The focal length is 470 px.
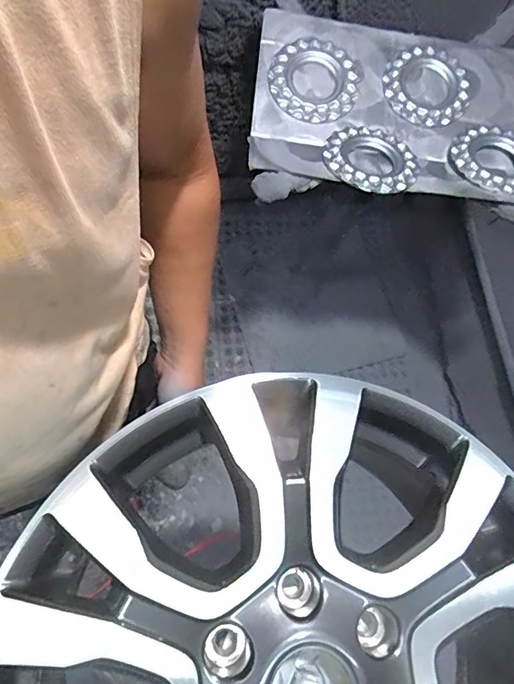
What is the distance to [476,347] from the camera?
1.328m

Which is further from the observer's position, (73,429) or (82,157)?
(73,429)

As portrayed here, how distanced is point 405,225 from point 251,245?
491mm

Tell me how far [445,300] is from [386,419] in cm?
106.7

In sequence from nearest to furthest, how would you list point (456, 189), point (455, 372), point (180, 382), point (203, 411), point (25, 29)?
point (25, 29) → point (203, 411) → point (180, 382) → point (456, 189) → point (455, 372)

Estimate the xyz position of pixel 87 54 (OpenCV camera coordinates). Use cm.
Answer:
(-7.4, -12.6, 20.7)

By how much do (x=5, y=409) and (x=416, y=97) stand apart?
895mm

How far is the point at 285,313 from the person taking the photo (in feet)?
4.915

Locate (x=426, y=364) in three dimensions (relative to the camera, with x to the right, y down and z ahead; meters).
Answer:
(0.533, 0.069, 1.490)

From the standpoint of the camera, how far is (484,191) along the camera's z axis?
0.805 metres

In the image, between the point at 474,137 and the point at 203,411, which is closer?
the point at 203,411

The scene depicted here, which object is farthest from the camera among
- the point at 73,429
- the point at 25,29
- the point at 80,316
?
the point at 73,429

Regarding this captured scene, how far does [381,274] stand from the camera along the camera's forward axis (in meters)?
1.617

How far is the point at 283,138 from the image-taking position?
2.797ft

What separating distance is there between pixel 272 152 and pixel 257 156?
3.5 cm

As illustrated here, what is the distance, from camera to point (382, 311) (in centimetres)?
162.2

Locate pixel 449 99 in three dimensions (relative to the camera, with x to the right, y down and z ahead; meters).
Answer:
(0.369, -0.463, 0.904)

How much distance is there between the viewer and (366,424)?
0.448m

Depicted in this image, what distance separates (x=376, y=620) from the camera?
0.408 meters

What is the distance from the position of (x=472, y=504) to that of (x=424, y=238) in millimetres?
1140

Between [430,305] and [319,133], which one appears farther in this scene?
[430,305]

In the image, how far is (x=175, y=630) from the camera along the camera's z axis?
35.1 cm

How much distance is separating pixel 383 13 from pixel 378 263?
719mm
